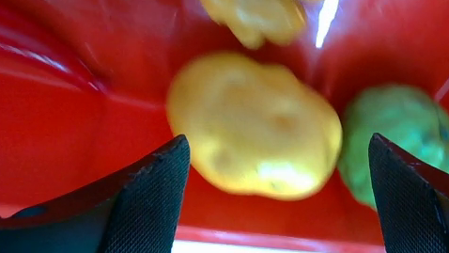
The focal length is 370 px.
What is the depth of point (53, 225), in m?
0.062
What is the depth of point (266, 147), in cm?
16.3
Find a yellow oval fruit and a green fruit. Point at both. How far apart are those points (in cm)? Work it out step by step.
Yellow oval fruit: at (263, 134), depth ≈ 16.4 cm
Green fruit: at (398, 113), depth ≈ 19.4 cm
Gap in the image plane ≈ 7.0 cm
Depth gap = 19.4 - 16.4 = 3.0 cm
Distance = sqrt(gap in the image plane^2 + depth gap^2) = sqrt(7.0^2 + 3.0^2) = 7.6 cm
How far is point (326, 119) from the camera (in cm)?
18.3
